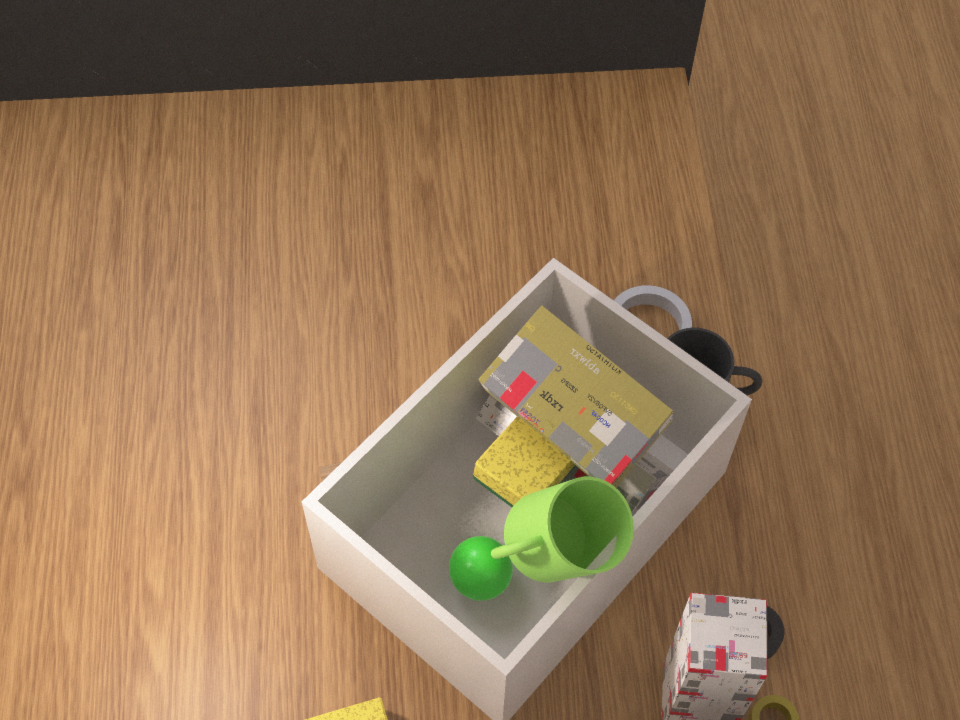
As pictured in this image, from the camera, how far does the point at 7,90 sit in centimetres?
180.2

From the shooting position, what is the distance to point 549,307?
1.550 m

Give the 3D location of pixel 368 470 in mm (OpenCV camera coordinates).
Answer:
(-112, 111, 1411)

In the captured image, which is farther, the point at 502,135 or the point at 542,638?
the point at 502,135

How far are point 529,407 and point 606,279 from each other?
347 mm

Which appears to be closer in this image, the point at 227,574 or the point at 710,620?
the point at 710,620

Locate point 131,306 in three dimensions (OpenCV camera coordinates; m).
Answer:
(-0.413, -0.063, 1.662)

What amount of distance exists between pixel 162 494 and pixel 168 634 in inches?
6.36

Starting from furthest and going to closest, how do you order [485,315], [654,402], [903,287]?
1. [903,287]
2. [485,315]
3. [654,402]

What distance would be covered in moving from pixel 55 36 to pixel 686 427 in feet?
2.974

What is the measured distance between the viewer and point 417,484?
1.545 metres

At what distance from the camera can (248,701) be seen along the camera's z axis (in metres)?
1.424

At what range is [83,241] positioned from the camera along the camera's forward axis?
5.606 feet

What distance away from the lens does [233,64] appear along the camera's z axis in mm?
1791

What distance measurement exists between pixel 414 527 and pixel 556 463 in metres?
0.198

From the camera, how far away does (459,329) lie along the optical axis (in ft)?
5.412

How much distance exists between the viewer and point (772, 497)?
2.500m
